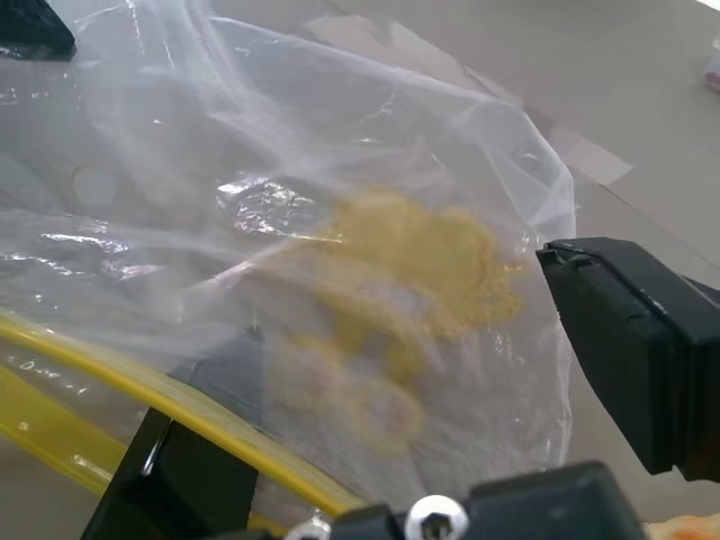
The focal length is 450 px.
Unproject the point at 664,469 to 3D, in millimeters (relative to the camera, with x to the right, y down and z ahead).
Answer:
(48, 31, 68)

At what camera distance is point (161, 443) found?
0.067m

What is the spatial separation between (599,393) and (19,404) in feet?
0.426

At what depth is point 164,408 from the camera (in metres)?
0.068

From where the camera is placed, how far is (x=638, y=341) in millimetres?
62

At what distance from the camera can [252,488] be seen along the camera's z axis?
0.082 meters

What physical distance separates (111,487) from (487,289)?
0.360 ft

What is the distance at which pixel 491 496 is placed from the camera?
4.9cm

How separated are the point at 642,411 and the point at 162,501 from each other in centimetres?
7.2

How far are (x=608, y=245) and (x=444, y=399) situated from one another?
0.210 feet

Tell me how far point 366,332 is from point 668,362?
0.084 meters

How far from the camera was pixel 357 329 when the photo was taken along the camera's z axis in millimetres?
133

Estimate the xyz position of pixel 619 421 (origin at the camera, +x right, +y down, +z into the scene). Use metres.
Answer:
(0.045, 0.026, 0.074)

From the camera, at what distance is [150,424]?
69 millimetres

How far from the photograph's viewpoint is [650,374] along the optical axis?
2.41 inches

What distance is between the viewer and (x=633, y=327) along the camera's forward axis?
0.205 ft

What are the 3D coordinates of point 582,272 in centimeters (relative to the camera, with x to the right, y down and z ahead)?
(4.0, 0.1, 7.7)
